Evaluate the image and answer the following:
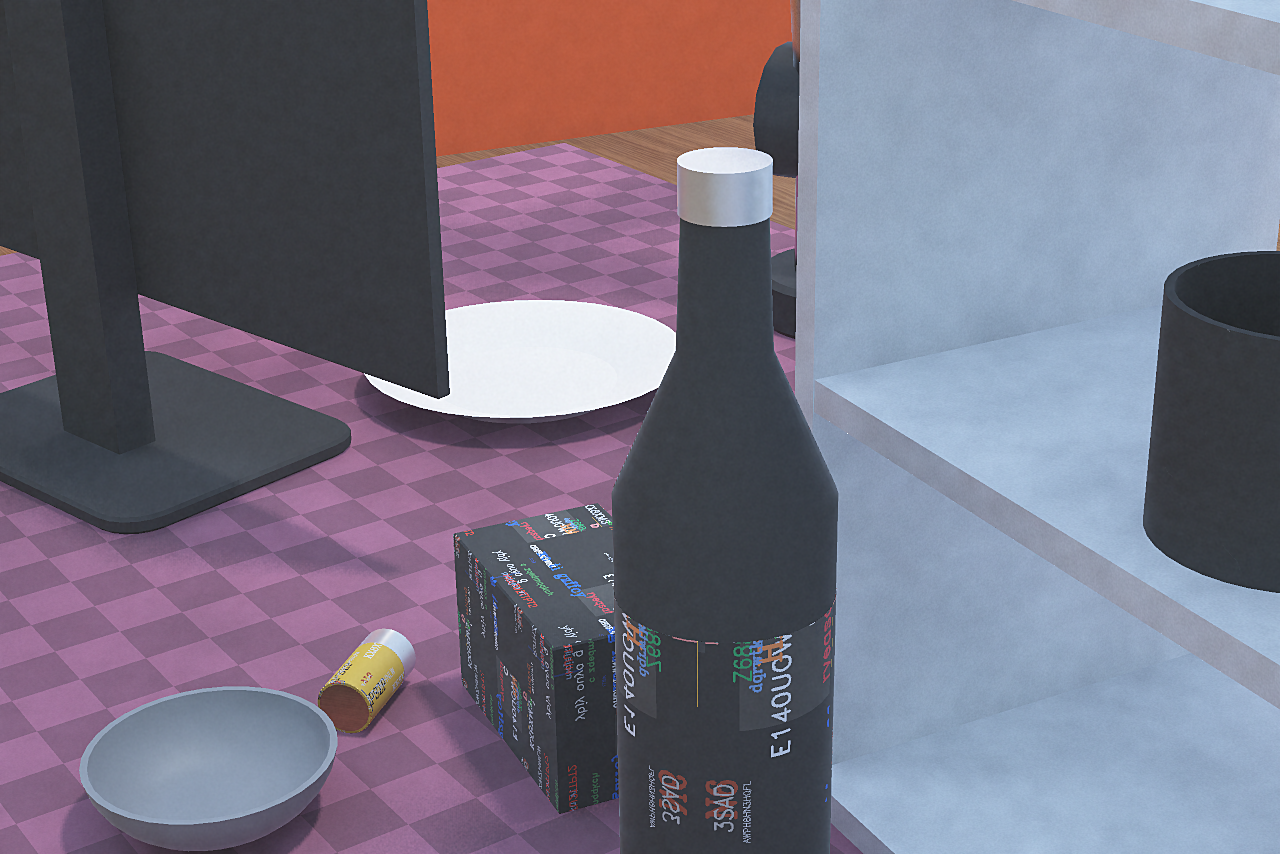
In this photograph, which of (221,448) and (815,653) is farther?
(221,448)

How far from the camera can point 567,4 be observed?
4.578m

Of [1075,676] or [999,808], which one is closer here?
[999,808]

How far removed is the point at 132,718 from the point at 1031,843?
37.4cm

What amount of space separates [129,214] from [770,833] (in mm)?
595

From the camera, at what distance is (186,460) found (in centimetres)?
114.2

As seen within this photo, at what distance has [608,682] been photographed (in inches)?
32.16

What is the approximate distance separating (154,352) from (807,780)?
732mm

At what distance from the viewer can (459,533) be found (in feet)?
2.939

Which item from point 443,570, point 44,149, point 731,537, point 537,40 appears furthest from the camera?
point 537,40

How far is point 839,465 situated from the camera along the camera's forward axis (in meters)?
0.784

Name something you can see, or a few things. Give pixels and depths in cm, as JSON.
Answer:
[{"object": "plate", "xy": [544, 360], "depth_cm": 129.1}, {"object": "bottle", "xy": [724, 559], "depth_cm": 64.4}]

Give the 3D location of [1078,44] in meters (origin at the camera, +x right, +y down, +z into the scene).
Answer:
(0.166, -0.145, 0.766)

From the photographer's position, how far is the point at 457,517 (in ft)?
3.579

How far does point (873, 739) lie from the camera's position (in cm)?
84.4

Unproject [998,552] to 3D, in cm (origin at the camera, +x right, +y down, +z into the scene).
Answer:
(14.9, 5.2, 83.9)

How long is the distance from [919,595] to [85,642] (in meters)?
0.409

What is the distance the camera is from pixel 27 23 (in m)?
1.076
